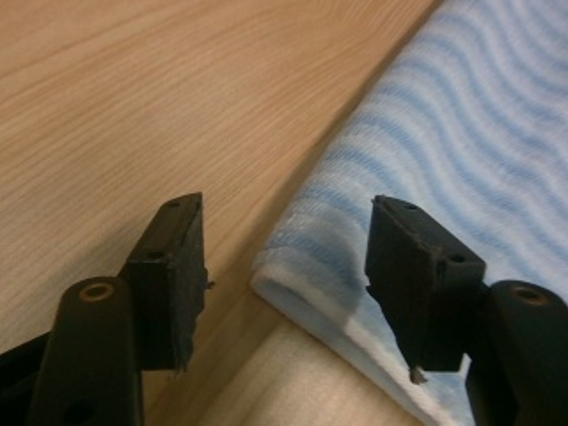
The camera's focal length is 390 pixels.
The range from the camera to the towel at <499, 134> is 7 inches.
The estimated depth of point <533, 43> from the camera is 8 inches.
The range offset of point <538, 75> beyond point <252, 309> is 3 inches.
